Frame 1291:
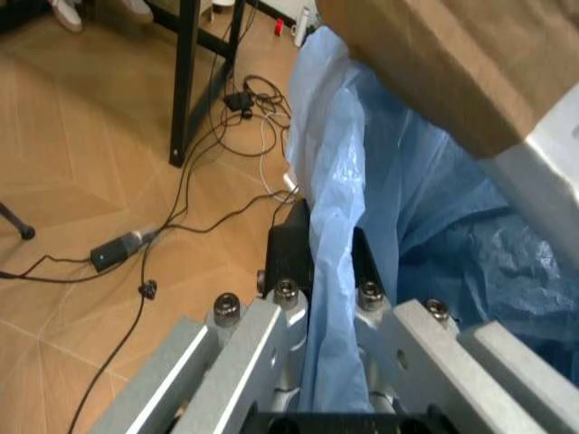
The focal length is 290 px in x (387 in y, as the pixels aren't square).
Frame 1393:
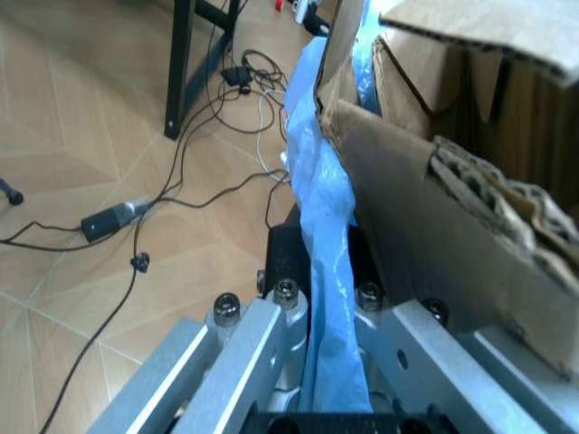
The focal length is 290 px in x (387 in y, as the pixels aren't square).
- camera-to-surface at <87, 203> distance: 91.9 cm
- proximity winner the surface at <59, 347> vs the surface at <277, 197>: The surface at <59, 347>
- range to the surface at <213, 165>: 120.1 cm
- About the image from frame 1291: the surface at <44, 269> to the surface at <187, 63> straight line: 63.8 cm
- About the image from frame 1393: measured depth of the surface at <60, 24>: 126.9 cm
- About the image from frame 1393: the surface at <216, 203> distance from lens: 111.3 cm
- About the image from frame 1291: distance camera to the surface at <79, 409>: 70.3 cm
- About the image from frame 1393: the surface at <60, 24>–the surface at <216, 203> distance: 95.1 cm
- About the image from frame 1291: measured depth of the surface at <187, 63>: 98.5 cm
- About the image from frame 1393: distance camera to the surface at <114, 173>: 101.1 cm
